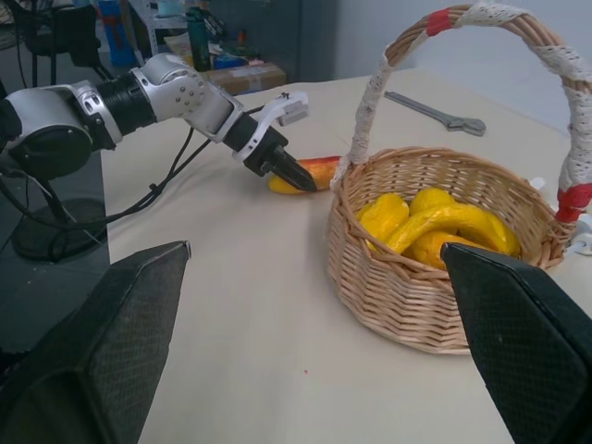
### Out of the spot at (x=574, y=304) and the spot at (x=584, y=68), which is closer in?
The spot at (x=574, y=304).

### Between the spot at (x=515, y=320) and the spot at (x=388, y=252), which is further from where the shot was taken?
The spot at (x=388, y=252).

### how much behind the spot at (x=542, y=282) is the spot at (x=289, y=342)
About 248 mm.

### What's the camera depth reading for the spot at (x=433, y=106)?
About 734 mm.

### distance the spot at (x=542, y=282) and the spot at (x=388, y=252)
About 209 mm.

### If I drew a straight line from the spot at (x=515, y=320) to the spot at (x=574, y=304), how long would it be?
About 10 mm.

